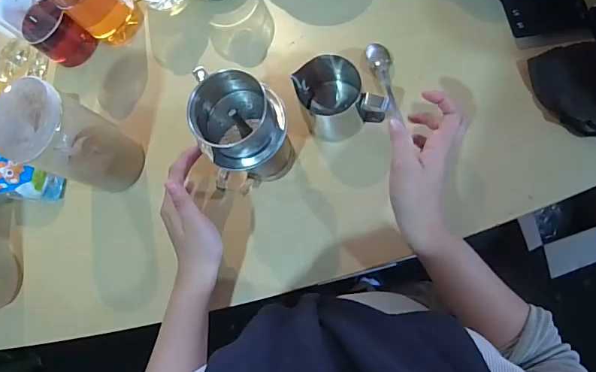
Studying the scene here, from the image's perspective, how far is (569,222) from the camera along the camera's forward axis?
40.50 inches

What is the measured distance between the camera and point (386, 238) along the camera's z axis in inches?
20.16

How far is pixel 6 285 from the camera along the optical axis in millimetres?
585

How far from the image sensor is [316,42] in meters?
0.583

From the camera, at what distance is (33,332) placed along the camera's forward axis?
0.581 m

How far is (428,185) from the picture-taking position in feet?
1.379

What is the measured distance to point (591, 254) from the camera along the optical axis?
1.002 meters
